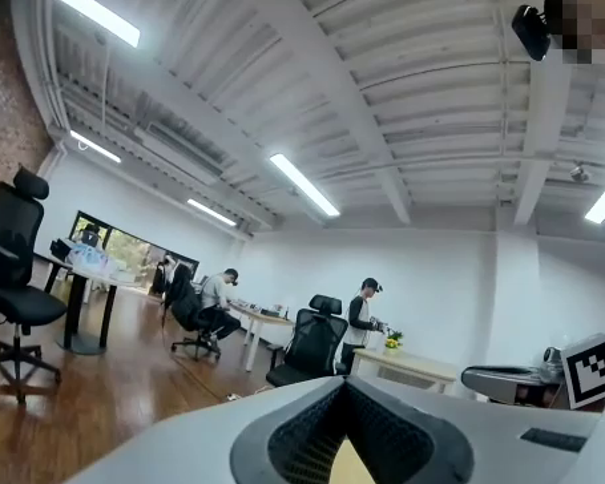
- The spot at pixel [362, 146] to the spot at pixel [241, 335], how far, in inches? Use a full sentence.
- The real-world distance between the spot at pixel [362, 146] and the spot at pixel [241, 335] is approximately 157.0 inches.
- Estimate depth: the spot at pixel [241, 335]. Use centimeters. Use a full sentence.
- The estimated depth of the spot at pixel [241, 335] from the camera is 393.1 centimeters.
